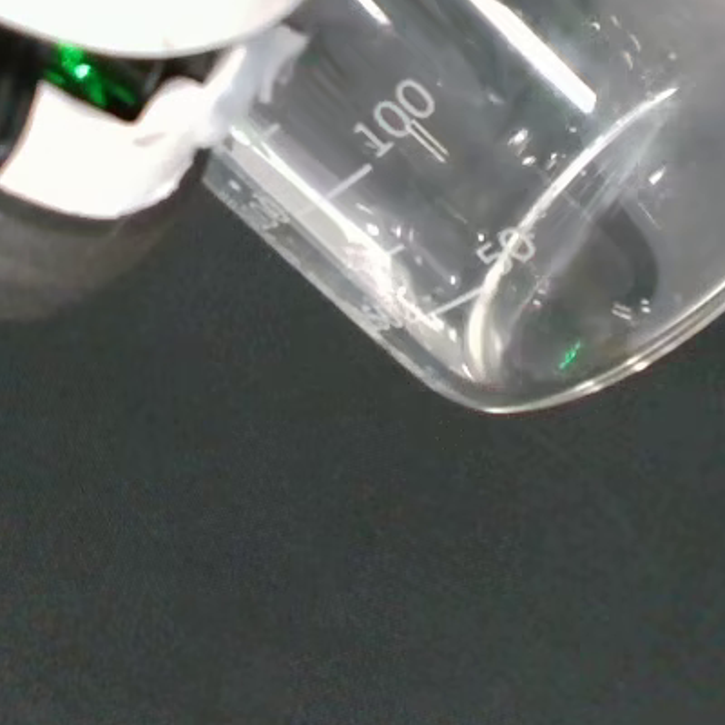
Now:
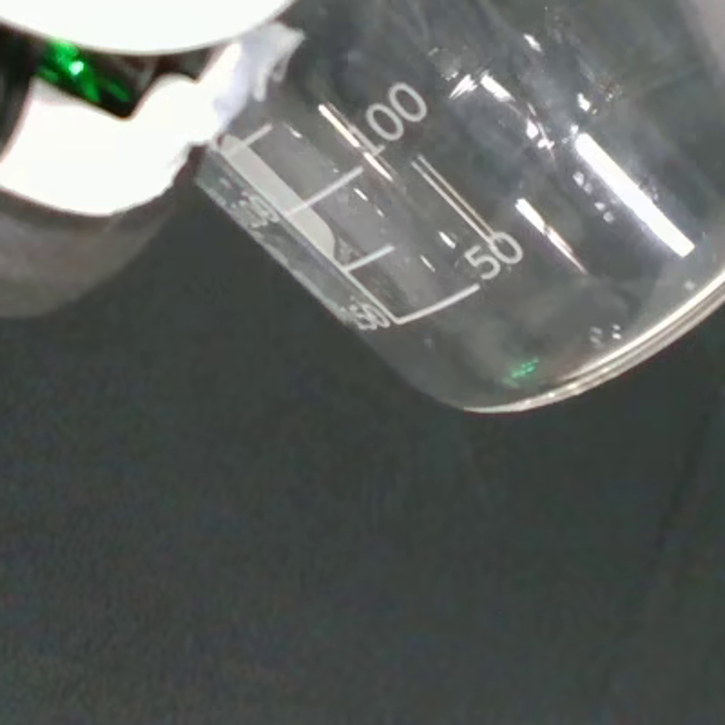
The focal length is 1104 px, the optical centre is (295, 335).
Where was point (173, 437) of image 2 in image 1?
[271, 533]
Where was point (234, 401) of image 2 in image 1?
[338, 488]
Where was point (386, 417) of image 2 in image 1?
[520, 496]
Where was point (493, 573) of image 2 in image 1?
[680, 675]
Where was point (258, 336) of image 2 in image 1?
[357, 415]
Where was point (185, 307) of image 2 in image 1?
[272, 390]
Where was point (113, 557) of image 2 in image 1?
[216, 672]
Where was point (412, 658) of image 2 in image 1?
out of view
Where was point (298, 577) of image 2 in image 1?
[435, 688]
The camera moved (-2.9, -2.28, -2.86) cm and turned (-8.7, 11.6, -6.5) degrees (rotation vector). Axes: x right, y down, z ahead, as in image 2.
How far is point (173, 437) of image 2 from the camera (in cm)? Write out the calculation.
Match in image 1: (271, 533)
Lens distortion: small
With the camera's turn undone = (271, 533) rotated by (8.7, -11.6, 6.5) degrees = (32, 349)
Shift in x = 32 − 173 = -141 px
Pixels from centre = 32 − 295 = -263 px
Depth = (focal length × move right − pixels from centre × move ahead) / shift = (1104 × (-2.9) − (-263) × (-2.86)) / (-141) = (-3201.6 − 752.18) / (-141) = -3953.78 / (-141) = 28.0 cm
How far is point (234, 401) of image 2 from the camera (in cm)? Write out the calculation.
Match in image 1: (338, 488)
Lens distortion: small
With the camera's turn undone = (338, 488) rotated by (8.7, -11.6, 6.5) degrees = (105, 311)
Shift in x = 105 − 234 = -129 px
Pixels from centre = 105 − 295 = -190 px
Depth = (focal length × move right − pixels from centre × move ahead) / shift = (1104 × (-2.9) − (-190) × (-2.86)) / (-129) = (-3201.6 − 543.4) / (-129) = -3745 / (-129) = 29.0 cm
